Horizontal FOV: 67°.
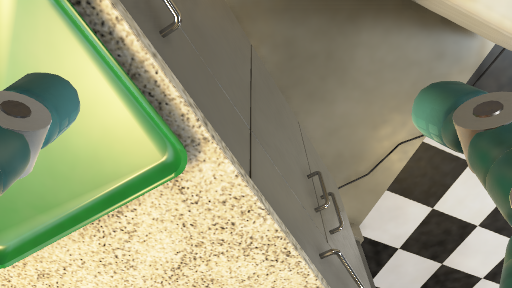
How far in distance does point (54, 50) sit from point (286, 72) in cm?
104.5

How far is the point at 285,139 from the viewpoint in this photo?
99.6 cm

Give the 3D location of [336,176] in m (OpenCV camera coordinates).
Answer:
(0.340, 0.137, 1.627)

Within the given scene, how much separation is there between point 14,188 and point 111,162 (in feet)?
0.467

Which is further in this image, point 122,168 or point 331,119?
point 331,119

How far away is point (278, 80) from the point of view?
4.653 feet

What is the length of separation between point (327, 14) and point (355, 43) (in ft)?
0.479

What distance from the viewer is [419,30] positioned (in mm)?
1335

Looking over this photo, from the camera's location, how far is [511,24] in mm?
452

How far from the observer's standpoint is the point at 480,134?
90 millimetres

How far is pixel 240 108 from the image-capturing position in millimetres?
728

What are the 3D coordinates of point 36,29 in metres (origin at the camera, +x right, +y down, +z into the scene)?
(-0.236, -0.123, 0.415)

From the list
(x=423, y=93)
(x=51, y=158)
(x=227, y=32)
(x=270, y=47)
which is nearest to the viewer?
(x=423, y=93)

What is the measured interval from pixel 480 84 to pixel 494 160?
1.577 meters

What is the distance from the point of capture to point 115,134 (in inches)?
18.79

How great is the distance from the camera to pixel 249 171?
0.603m

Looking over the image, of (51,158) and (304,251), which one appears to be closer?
(51,158)

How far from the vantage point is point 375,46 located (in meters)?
1.360

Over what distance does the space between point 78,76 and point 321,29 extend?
103.8cm

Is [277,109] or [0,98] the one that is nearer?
[0,98]

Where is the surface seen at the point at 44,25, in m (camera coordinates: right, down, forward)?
(-0.227, -0.127, 0.413)

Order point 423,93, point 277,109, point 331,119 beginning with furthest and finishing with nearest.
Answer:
point 331,119
point 277,109
point 423,93

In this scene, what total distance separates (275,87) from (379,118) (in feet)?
1.553
